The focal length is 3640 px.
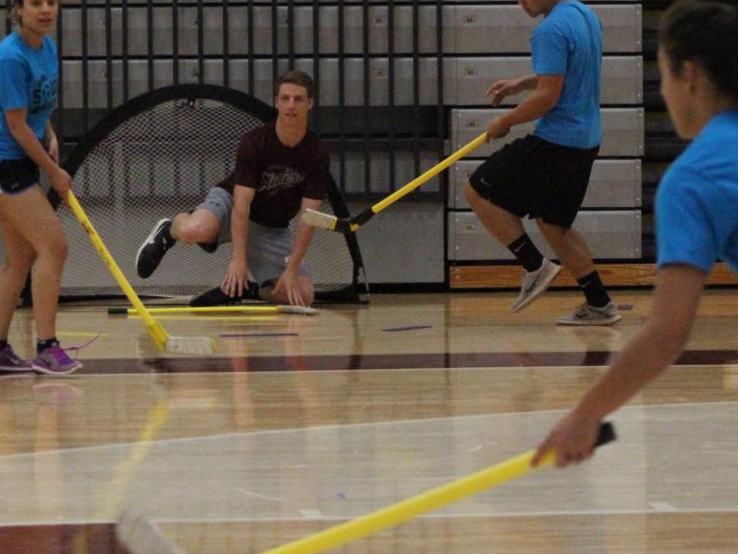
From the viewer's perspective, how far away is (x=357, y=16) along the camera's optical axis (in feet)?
69.1

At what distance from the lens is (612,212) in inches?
845

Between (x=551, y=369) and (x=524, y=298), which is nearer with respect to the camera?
(x=551, y=369)

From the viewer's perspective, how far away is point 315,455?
399 inches

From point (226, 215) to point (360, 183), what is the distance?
2280 mm

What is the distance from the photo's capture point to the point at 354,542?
7941 millimetres

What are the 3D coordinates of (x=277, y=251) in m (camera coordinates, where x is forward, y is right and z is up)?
(18.89, -0.48, 0.13)

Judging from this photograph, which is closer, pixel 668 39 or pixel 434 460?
pixel 668 39

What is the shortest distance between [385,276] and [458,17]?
5.15ft

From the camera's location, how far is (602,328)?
56.1ft

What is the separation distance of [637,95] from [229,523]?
43.7 feet

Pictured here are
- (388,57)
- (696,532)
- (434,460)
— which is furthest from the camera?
(388,57)

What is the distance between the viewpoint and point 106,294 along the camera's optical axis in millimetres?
20340

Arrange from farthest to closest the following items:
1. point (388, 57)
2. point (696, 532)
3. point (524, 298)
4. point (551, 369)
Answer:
point (388, 57)
point (524, 298)
point (551, 369)
point (696, 532)

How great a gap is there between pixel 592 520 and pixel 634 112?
13163 mm

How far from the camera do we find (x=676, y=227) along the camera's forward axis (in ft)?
16.2

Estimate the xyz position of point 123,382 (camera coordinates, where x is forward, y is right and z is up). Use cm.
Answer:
(1343, -91, -39)

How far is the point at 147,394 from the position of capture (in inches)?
503

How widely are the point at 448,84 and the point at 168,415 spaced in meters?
9.67

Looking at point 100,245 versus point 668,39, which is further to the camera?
point 100,245

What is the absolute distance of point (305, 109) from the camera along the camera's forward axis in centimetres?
1801

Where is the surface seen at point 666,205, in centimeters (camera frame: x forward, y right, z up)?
(499, 41, 10)

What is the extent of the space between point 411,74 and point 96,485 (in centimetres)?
1212
